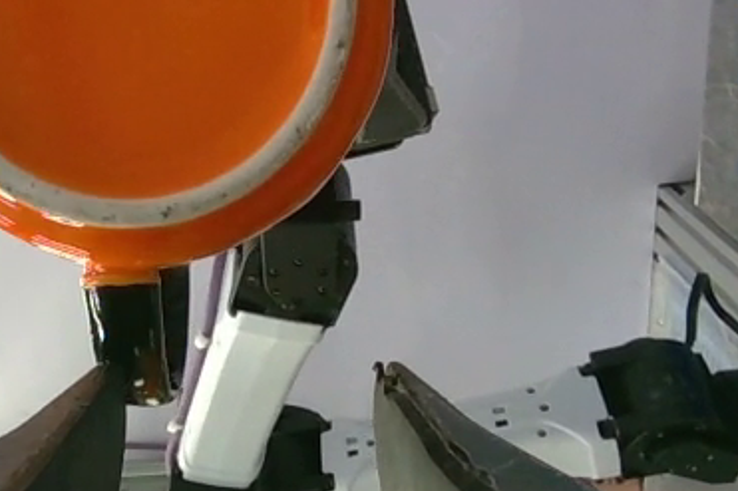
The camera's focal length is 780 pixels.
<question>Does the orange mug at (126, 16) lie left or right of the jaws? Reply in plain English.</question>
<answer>From what I can see, left.</answer>
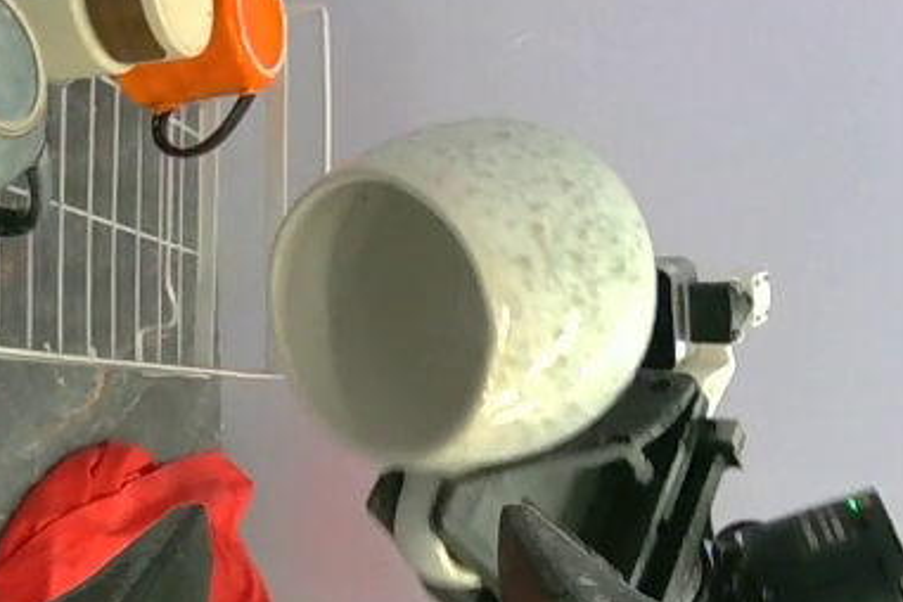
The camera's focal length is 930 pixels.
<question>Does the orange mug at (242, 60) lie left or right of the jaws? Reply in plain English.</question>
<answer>From what I can see, left.</answer>
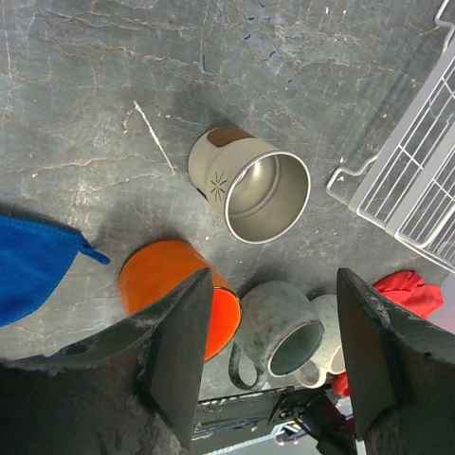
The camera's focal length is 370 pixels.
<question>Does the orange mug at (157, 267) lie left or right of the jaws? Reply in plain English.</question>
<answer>From what I can see, left.</answer>
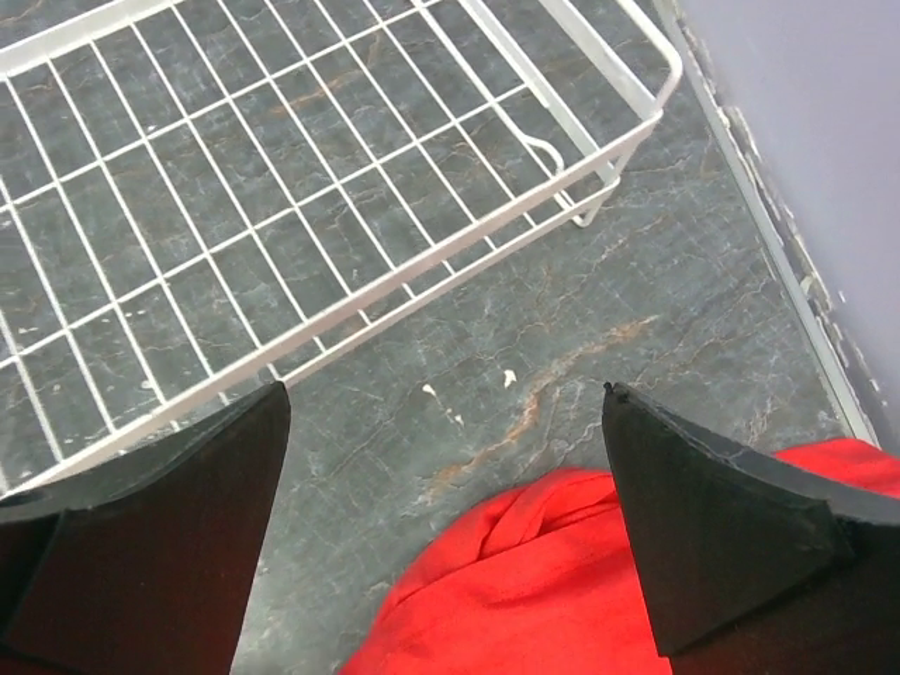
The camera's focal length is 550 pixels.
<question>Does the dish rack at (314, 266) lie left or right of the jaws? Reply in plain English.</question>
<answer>From what I can see, left.</answer>
